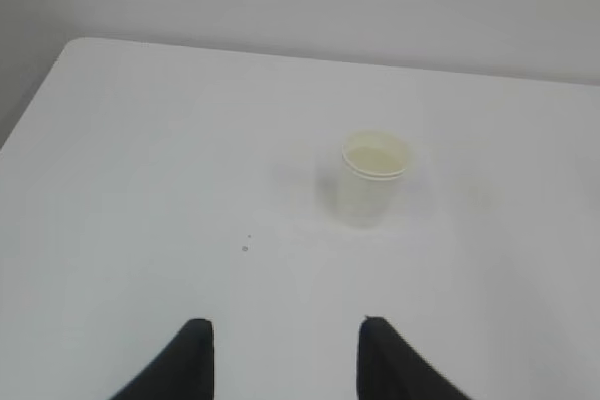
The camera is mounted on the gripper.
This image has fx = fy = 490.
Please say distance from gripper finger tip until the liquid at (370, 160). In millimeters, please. about 419 mm
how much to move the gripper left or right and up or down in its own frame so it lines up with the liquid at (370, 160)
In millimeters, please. 92 mm to the right, 50 mm down
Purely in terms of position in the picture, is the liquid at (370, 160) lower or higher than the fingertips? higher
